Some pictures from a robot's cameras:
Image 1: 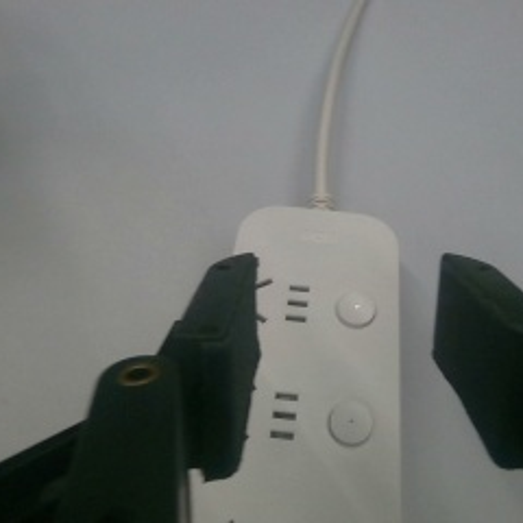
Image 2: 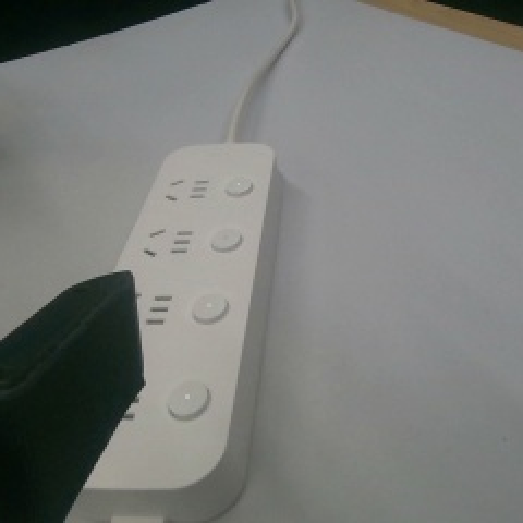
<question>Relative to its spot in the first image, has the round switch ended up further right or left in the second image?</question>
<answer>left</answer>
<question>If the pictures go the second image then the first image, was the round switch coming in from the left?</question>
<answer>yes</answer>
